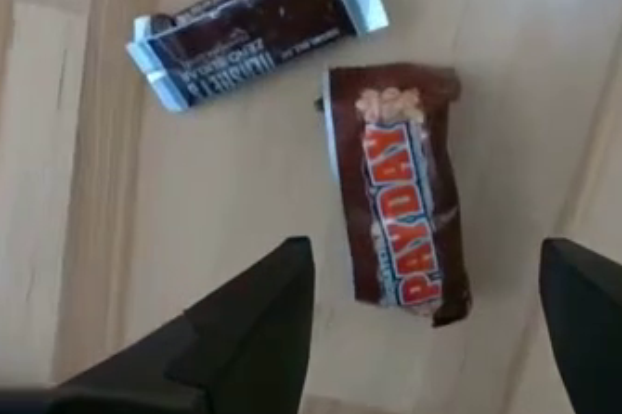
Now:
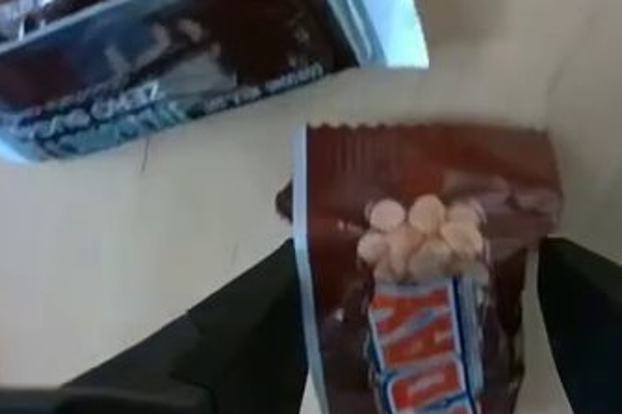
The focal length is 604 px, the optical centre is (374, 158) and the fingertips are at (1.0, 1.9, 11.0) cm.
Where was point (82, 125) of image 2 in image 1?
[222, 67]
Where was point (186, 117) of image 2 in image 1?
[273, 63]
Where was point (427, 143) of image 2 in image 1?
[390, 67]
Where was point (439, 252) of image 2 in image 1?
[397, 106]
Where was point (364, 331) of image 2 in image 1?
[361, 156]
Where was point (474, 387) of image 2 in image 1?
[428, 207]
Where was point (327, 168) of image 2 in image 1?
[339, 83]
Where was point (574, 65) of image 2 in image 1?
[463, 30]
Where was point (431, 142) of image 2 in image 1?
[392, 66]
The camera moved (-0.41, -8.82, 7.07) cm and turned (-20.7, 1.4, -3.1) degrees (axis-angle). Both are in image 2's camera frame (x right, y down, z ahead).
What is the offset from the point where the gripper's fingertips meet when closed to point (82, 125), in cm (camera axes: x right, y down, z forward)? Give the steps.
Same point in image 1: (222, 67)
Lens distortion: small
Without the rotation = (222, 67) rotated by (20.7, -1.4, 3.1) degrees = (196, -192)
Parallax in y = -192 - 125 = -317 px
Pixels from centre = -192 - 158 = -350 px
Depth = (focal length * move down - pixels from centre * move ahead) / parallax = (604 * (-8.82) - (-350) * 7.07) / (-317) = (-5327.28 - (-2474.5)) / (-317) = -2852.78 / (-317) = 9.0 cm
Right of the camera = (x - centre x) * depth / focal length = (82 - 374) * 9.0 / 604 = -4.4 cm
Down from the camera = (y - centre y) * depth / focal length = (125 - 158) * 9.0 / 604 = -0.5 cm
Offset = (right, down, depth) - fingertips = (-4.4, -0.5, 9.0) - (1.0, 1.9, 11.0) = (-5.4, -2.4, -2.0) cm
Between the fingers? no
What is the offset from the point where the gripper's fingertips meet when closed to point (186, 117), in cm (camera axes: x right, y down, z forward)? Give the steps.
Same point in image 1: (273, 63)
Lens distortion: small
Without the rotation = (273, 63) rotated by (20.7, -1.4, 3.1) degrees = (255, -194)
Parallax in y = -194 - 117 = -311 px
Pixels from centre = -194 - 158 = -352 px
Depth = (focal length * move down - pixels from centre * move ahead) / parallax = (604 * (-8.82) - (-352) * 7.07) / (-311) = (-5327.28 - (-2488.64)) / (-311) = -2838.64 / (-311) = 9.1 cm
Right of the camera = (x - centre x) * depth / focal length = (186 - 374) * 9.1 / 604 = -2.8 cm
Down from the camera = (y - centre y) * depth / focal length = (117 - 158) * 9.1 / 604 = -0.6 cm
Offset = (right, down, depth) - fingertips = (-2.8, -0.6, 9.1) - (1.0, 1.9, 11.0) = (-3.8, -2.5, -1.9) cm
Between the fingers? no
